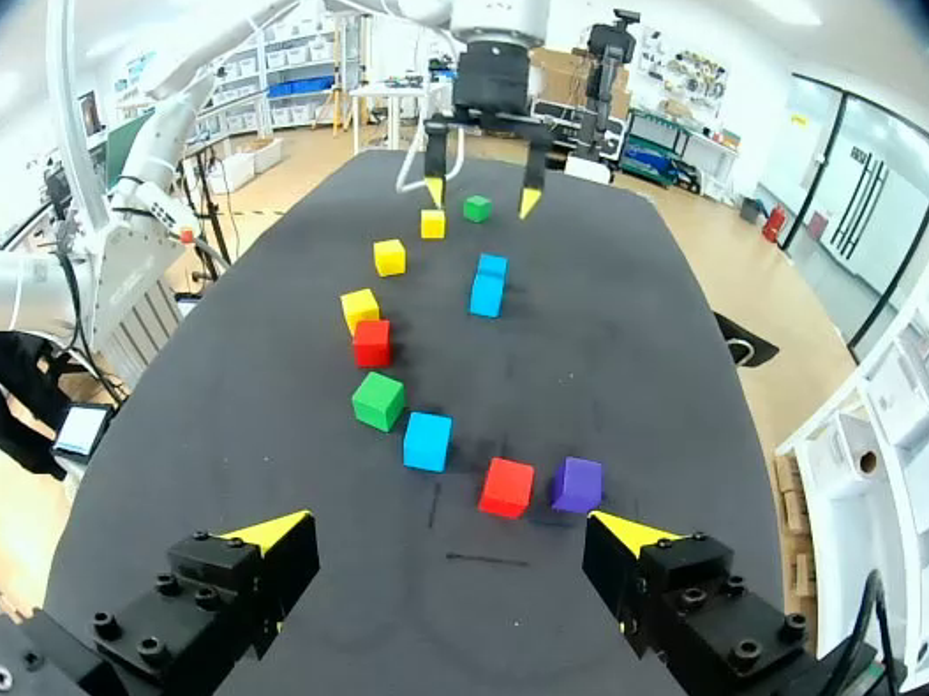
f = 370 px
(1) Does the width of the blue cube seen at (427, 434) exceed 1cm?
Solution: yes
(2) Considering only width, is the red cube seen at (510, 480) too wide to pass between fingers opened to 7cm?
Solution: no
(3) Horizontally, relative to the green cube seen at (379, 395), is the purple cube seen at (577, 492) left or right in the picture?
Solution: right
(4) Given that the blue cube seen at (427, 434) won't move, must the purple cube seen at (577, 492) go left or right to reach it?
Solution: left
(5) Hey, how would you shift the purple cube seen at (577, 492) so it ends up where the red cube seen at (510, 480) is? Use the camera's left/right, up/down and forward/back. Roughly is fine.
Solution: 5cm left, 1cm up, 0cm forward
